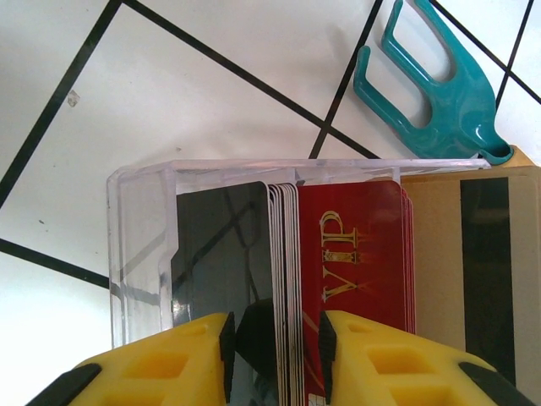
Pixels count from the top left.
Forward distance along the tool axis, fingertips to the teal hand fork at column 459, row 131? 4.4 in.
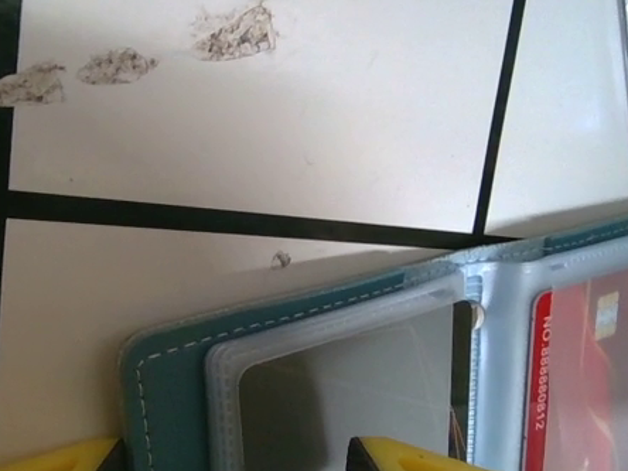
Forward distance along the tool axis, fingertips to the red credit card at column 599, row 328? 1.6 in.
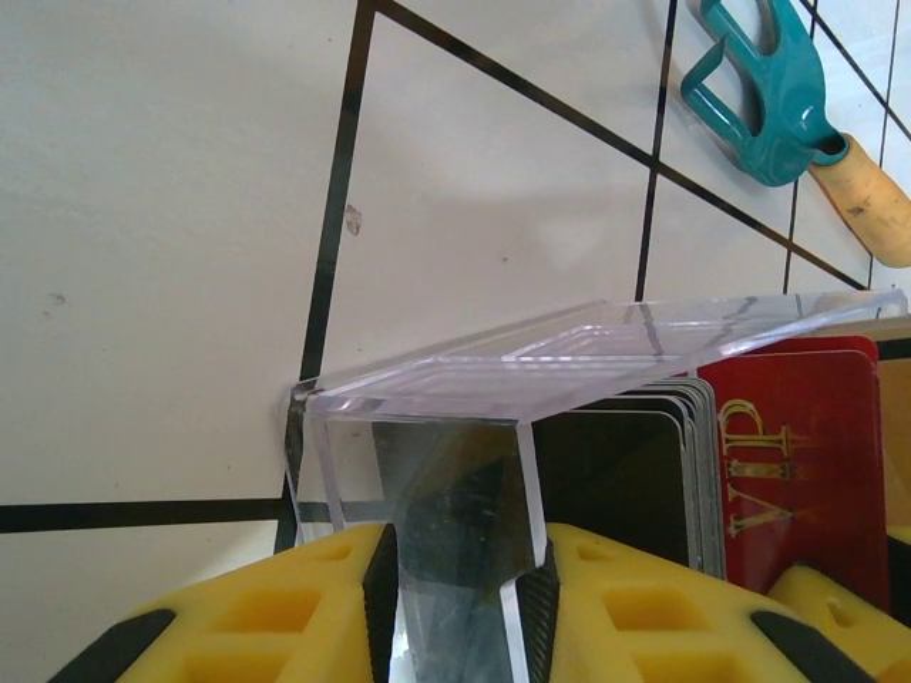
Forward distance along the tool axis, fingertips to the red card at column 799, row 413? 0.6 in.
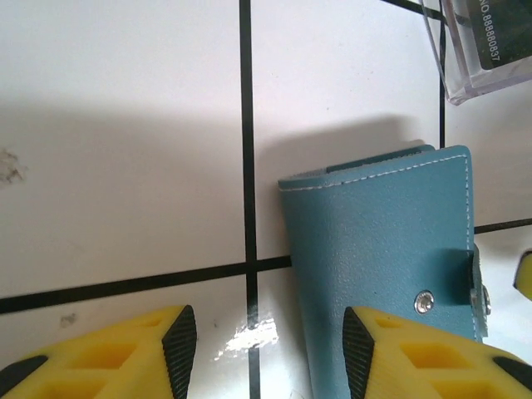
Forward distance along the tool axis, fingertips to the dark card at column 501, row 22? 3.6 in.
